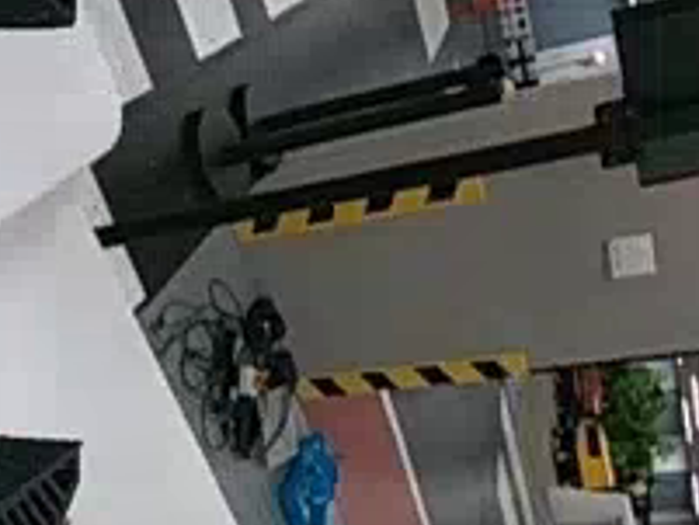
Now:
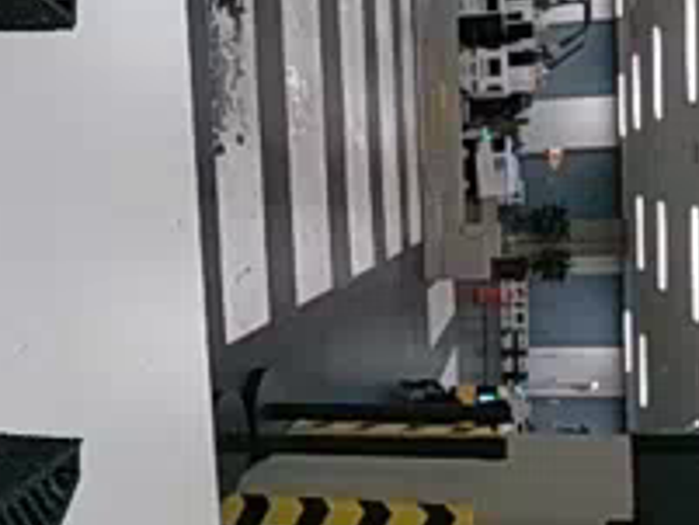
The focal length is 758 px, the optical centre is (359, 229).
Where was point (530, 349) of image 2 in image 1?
[537, 53]
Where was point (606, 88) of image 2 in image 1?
out of view
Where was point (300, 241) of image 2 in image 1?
out of view
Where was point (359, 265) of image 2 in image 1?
out of view
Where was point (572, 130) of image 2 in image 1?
out of view
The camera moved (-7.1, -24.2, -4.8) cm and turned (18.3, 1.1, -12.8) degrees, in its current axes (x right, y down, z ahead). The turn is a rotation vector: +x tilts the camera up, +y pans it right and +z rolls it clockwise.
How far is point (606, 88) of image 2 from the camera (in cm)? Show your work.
In image 1: out of view, so can't triangulate
Depth by eye: about 1147.3 cm
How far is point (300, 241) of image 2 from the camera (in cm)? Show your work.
In image 1: out of view, so can't triangulate
Depth by eye: about 324.6 cm
